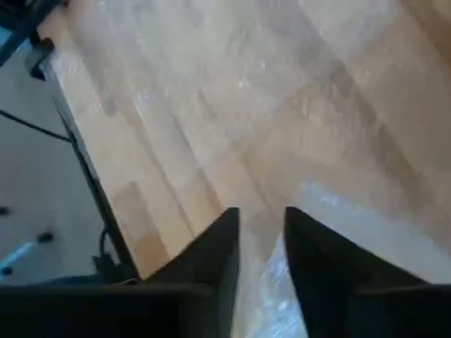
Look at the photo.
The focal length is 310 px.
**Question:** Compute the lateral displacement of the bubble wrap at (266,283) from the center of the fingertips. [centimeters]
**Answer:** 2.0 cm to the right, more or less.

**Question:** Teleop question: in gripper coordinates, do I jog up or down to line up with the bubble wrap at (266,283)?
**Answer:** You'd move down.

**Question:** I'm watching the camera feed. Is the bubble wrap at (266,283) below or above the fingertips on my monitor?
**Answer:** The bubble wrap at (266,283) appears below the fingertips in the image.

